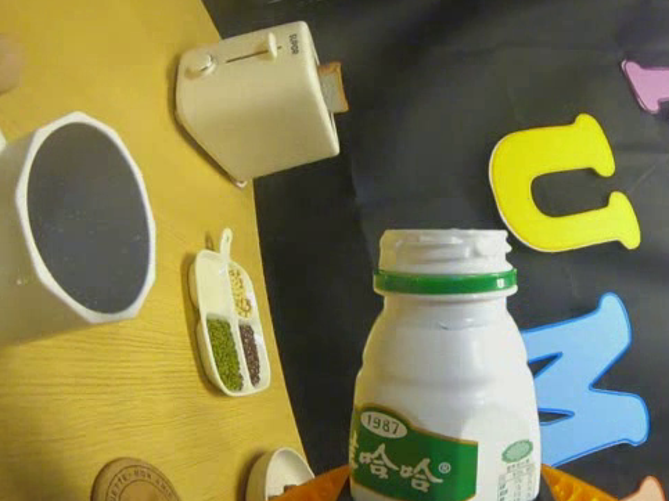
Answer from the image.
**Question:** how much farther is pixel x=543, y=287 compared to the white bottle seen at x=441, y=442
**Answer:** 78.8 cm.

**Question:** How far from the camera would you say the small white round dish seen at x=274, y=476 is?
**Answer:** 47.5 cm.

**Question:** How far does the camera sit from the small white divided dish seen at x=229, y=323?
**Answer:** 61.5 cm.

